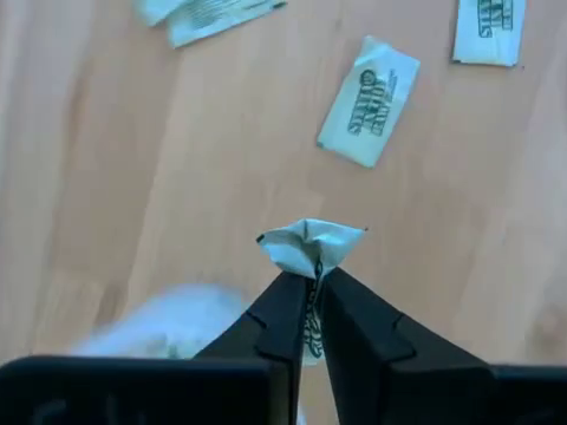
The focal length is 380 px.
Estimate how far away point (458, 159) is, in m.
0.209
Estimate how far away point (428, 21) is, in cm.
19.8
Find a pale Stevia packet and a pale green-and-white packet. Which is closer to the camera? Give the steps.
Pale Stevia packet: at (373, 93), depth ≈ 20.3 cm
Pale green-and-white packet: at (308, 247), depth ≈ 11.6 cm
Comparison: 11.6 < 20.3
Closer: pale green-and-white packet
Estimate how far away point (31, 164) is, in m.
0.206
